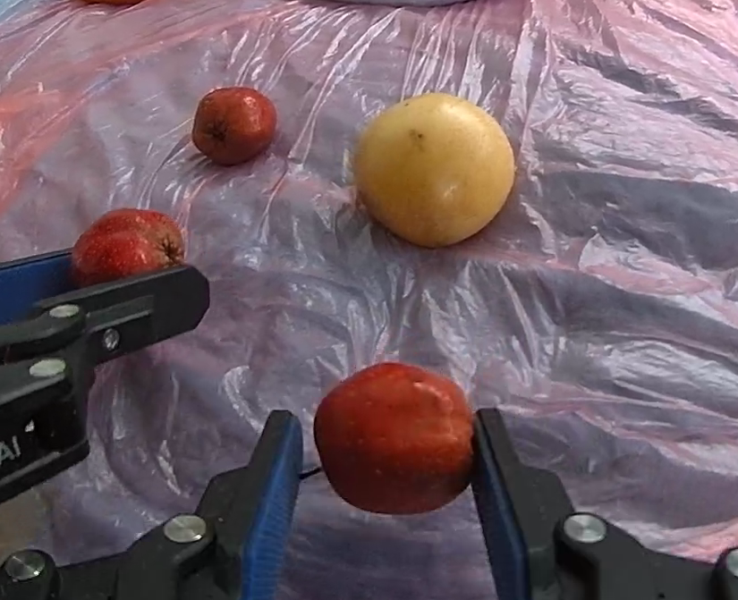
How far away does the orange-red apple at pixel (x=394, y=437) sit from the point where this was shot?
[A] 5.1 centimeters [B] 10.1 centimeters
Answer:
B
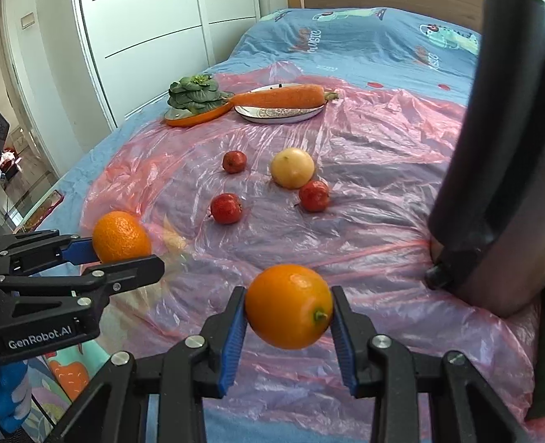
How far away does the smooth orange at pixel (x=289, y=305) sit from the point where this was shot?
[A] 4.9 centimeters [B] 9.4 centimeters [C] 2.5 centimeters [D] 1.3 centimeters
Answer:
B
